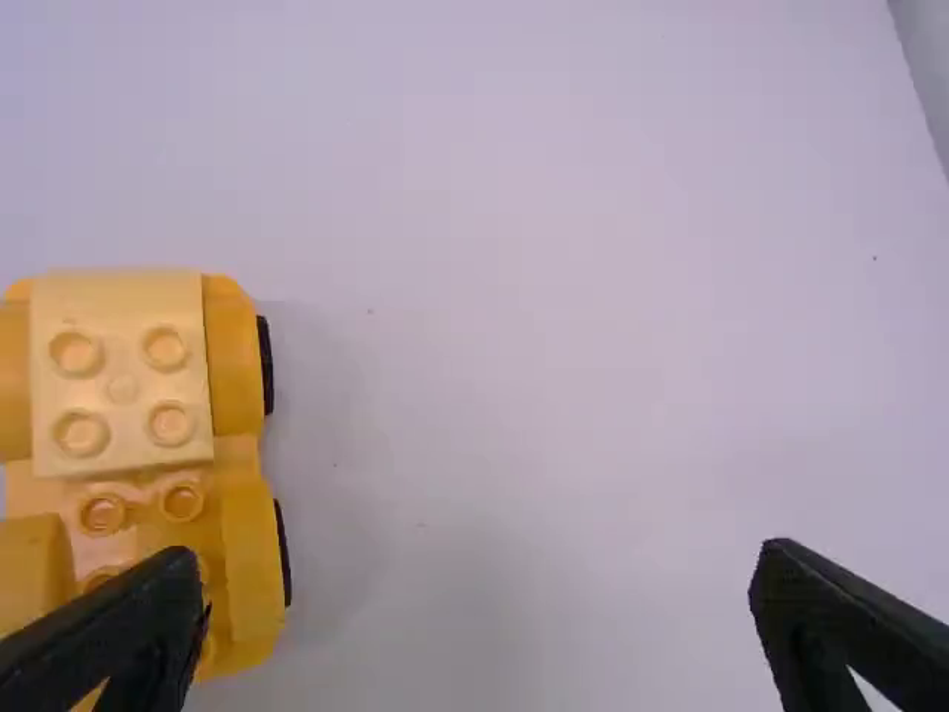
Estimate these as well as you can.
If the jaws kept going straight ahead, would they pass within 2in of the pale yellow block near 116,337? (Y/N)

N.

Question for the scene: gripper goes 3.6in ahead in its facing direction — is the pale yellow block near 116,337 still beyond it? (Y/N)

N.

